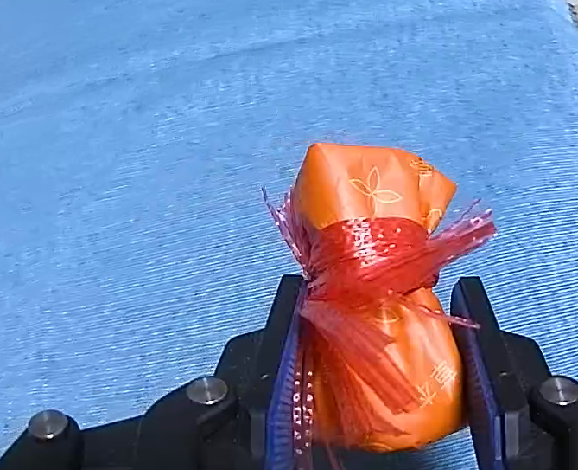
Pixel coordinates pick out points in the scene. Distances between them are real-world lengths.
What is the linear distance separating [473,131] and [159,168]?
151 millimetres

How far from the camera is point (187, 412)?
3.15 inches

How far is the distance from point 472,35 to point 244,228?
0.508 feet

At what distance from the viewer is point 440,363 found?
0.092 meters

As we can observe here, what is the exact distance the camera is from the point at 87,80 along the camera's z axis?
30.1 centimetres

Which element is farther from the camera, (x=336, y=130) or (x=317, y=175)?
(x=336, y=130)

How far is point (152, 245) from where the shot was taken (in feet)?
0.781

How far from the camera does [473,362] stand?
0.088 metres

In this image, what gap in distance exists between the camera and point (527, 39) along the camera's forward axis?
0.246 m

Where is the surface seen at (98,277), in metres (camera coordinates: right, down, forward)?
(-0.088, 0.021, 0.237)

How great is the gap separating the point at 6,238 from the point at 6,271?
0.064 feet

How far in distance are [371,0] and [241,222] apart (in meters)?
0.152

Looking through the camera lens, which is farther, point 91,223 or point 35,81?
point 35,81

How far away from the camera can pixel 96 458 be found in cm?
7.5

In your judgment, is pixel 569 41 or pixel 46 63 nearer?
pixel 569 41

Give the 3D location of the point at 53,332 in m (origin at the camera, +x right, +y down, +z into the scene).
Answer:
(-0.110, 0.048, 0.229)

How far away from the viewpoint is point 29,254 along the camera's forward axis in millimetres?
252

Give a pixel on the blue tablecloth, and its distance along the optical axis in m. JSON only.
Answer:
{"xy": [75, 125], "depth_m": 0.285}
